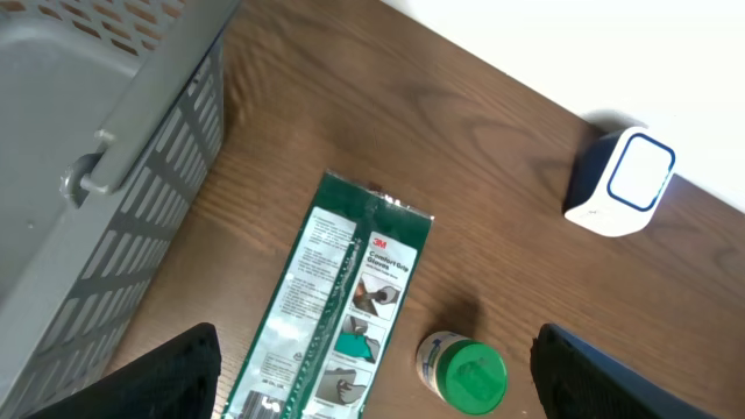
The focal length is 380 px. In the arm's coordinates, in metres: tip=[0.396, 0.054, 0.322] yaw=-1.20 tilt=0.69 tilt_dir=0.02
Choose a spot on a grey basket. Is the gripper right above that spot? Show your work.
Grey basket: pixel (76, 281)
Spot straight below the gripper: (291, 296)
Error right in the image ≈ -0.102 m
Error up in the image ≈ 0.015 m
Image right, in the arm's axes = (cos(yaw), sin(yaw)) = (cos(-1.20), sin(-1.20)) = (0.362, -0.932)
Image up, in the arm's axes = (-sin(yaw), cos(yaw)) = (0.932, 0.362)
Move = error right × image right + error up × image up = -0.102 × (0.362, -0.932) + 0.015 × (0.932, 0.362) = (-0.023, 0.100) m
Goal = tip + move = (0.396, 0.054) + (-0.023, 0.100) = (0.373, 0.154) m
Length of the move = √((-0.023)² + 0.100²) = 0.103 m
Lined up (within 0.02 m)? 0.103 ≥ 0.02, so no
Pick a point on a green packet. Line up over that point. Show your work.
Green packet: pixel (321, 339)
Spot straight below the gripper: (291, 296)
Error right in the image ≈ 0.034 m
Error up in the image ≈ -0.043 m
Image right, in the arm's axes = (cos(yaw), sin(yaw)) = (cos(-1.20), sin(-1.20)) = (0.362, -0.932)
Image up, in the arm's axes = (-sin(yaw), cos(yaw)) = (0.932, 0.362)
Move = error right × image right + error up × image up = 0.034 × (0.362, -0.932) + (-0.043) × (0.932, 0.362) = (-0.028, -0.047) m
Goal = tip + move = (0.396, 0.054) + (-0.028, -0.047) = (0.368, 0.007) m
Length of the move = √((-0.028)² + (-0.047)²) = 0.055 m
Lined up already (within 0.02 m)? 0.055 ≥ 0.02, so no
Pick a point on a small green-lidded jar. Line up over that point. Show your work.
Small green-lidded jar: pixel (461, 368)
Spot straight below the gripper: (291, 296)
Error right in the image ≈ 0.157 m
Error up in the image ≈ -0.064 m
Image right, in the arm's axes = (cos(yaw), sin(yaw)) = (cos(-1.20), sin(-1.20)) = (0.362, -0.932)
Image up, in the arm's axes = (-sin(yaw), cos(yaw)) = (0.932, 0.362)
Move = error right × image right + error up × image up = 0.157 × (0.362, -0.932) + (-0.064) × (0.932, 0.362) = (-0.003, -0.169) m
Goal = tip + move = (0.396, 0.054) + (-0.003, -0.169) = (0.393, -0.115) m
Length of the move = √((-0.003)² + (-0.169)²) = 0.169 m
Lined up already (within 0.02 m)? 0.169 ≥ 0.02, so no
